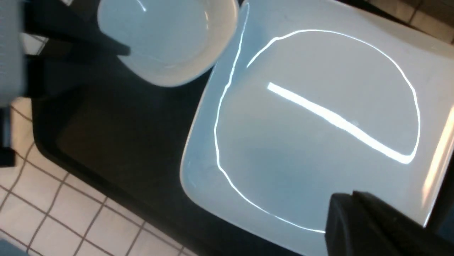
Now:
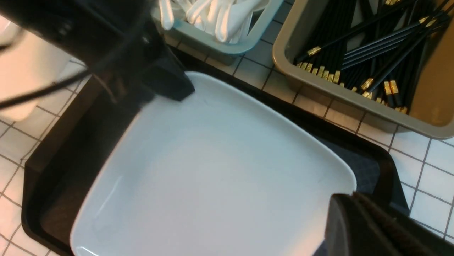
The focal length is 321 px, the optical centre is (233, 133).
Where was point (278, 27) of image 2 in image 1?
out of view
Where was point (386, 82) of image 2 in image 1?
out of view
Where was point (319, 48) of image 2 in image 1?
out of view
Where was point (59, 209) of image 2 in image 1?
[75, 127]
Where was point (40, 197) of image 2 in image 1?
[51, 113]
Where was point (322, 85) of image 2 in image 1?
out of view
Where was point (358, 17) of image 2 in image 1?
out of view
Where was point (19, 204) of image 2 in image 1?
[29, 120]
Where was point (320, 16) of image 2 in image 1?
out of view
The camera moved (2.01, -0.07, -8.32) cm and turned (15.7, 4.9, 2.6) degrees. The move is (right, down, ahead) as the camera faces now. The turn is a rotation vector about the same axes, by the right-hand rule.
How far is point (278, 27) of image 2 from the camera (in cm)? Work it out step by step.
Match in image 1: out of view, so can't triangulate
Estimated depth ≈ 49.6 cm
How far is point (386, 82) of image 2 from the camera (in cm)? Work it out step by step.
Match in image 1: out of view, so can't triangulate
Estimated depth ≈ 45.2 cm
